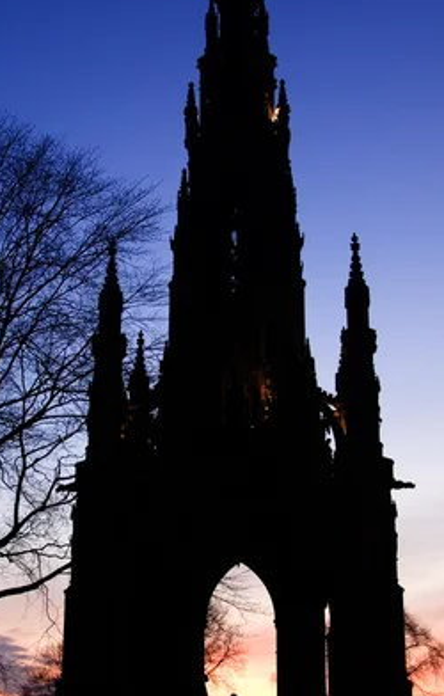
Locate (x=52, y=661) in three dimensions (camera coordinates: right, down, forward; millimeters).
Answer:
(-8411, 15553, 55575)

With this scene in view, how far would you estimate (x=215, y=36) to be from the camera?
4083 cm

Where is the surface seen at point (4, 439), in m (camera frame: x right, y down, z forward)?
(-3.27, 1.37, 16.87)

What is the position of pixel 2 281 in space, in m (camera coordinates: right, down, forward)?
(-3.34, -1.02, 17.13)

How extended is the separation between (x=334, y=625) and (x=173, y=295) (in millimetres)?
11669

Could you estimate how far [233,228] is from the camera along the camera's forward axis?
35.5 meters

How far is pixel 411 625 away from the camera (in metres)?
41.3

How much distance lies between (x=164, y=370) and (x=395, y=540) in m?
8.12

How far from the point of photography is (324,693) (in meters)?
28.6

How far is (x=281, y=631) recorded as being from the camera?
1139 inches

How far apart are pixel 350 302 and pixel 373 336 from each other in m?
1.15

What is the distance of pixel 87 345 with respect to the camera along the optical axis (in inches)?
728

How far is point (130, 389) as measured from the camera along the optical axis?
101 feet

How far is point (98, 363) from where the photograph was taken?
2923 cm

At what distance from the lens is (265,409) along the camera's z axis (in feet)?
103
